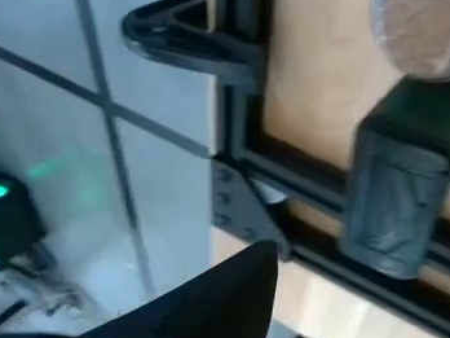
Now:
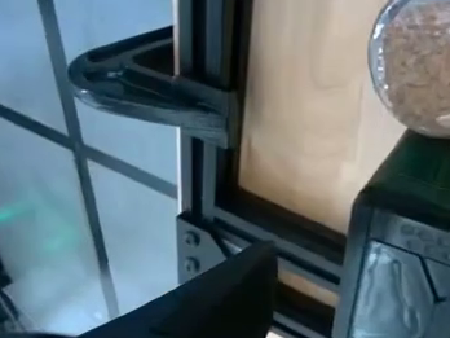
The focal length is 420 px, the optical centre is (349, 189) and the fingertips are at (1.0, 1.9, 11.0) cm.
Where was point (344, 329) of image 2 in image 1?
[349, 234]
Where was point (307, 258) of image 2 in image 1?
[322, 193]
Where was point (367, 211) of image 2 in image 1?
[367, 134]
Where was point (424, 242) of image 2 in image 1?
[408, 159]
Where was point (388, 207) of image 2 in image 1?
[382, 132]
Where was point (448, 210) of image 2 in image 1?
[427, 134]
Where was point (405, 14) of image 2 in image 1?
out of view
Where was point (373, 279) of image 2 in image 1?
[371, 190]
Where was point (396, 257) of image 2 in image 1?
[387, 171]
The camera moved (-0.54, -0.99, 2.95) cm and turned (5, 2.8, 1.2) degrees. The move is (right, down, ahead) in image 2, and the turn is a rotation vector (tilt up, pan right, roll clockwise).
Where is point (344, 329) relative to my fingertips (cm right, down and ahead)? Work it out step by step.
Match in image 1: (349, 234)
Lens distortion: small
With the camera's turn undone = (349, 234) rotated by (-5, -2.8, -1.2) degrees = (330, 272)
Disparity in y = 272 − 329 = -57 px
Pixels from centre = 272 − 189 = 83 px
Depth = (focal length × move down − pixels from centre × move ahead) ÷ disparity = (420 × (-0.99) − 83 × 2.95) ÷ (-57) = (-415.8 − 244.85) ÷ (-57) = -660.65 ÷ (-57) = 11.6 cm
Right of the camera = (x − centre x) × depth ÷ focal length = (344 − 349) × 11.6 ÷ 420 = -0.1 cm
Down from the camera = (y − centre y) × depth ÷ focal length = (329 − 189) × 11.6 ÷ 420 = 3.9 cm
Offset = (right, down, depth) − fingertips = (-0.1, 3.9, 11.6) − (1.0, 1.9, 11.0) = (-1.1, 2.0, 0.6) cm
Would the fingertips close on that exact spot? no
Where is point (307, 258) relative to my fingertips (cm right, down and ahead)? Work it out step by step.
Match in image 1: (322, 193)
Lens distortion: small
With the camera's turn undone = (322, 193) rotated by (-5, -2.8, -1.2) degrees = (302, 231)
Disparity in y = 231 − 258 = -27 px
Pixels from centre = 231 − 189 = 42 px
Depth = (focal length × move down − pixels from centre × move ahead) ÷ disparity = (420 × (-0.99) − 42 × 2.95) ÷ (-27) = (-415.8 − 123.9) ÷ (-27) = -539.7 ÷ (-27) = 20.0 cm
Right of the camera = (x − centre x) × depth ÷ focal length = (307 − 349) × 20.0 ÷ 420 = -2.0 cm
Down from the camera = (y − centre y) × depth ÷ focal length = (258 − 189) × 20.0 ÷ 420 = 3.3 cm
Offset = (right, down, depth) − fingertips = (-2.0, 3.3, 20.0) − (1.0, 1.9, 11.0) = (-3.0, 1.4, 9.0) cm
Would the fingertips close on that exact spot? no
